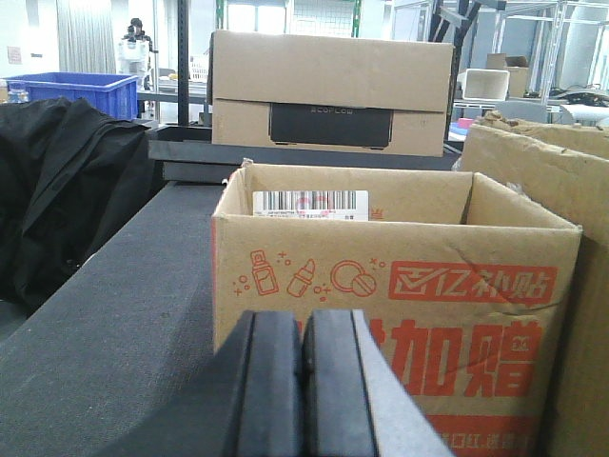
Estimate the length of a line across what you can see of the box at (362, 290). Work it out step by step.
True span ≈ 19.0 cm
Edges: (214, 258), (558, 334)
Apparent span = √((558 − 214)² + (334 − 258)²) = 352 px
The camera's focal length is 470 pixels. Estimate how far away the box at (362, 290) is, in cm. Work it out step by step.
Distance = focal length × true span ÷ apparent span = 470 × 19.0 ÷ 352 = 25.4 cm
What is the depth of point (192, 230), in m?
0.69
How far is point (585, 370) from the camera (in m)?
0.24
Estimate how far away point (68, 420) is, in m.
0.31
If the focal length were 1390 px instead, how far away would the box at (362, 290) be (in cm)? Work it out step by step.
Distance = focal length × true span ÷ apparent span = 1390 × 19.0 ÷ 352 = 75.0 cm
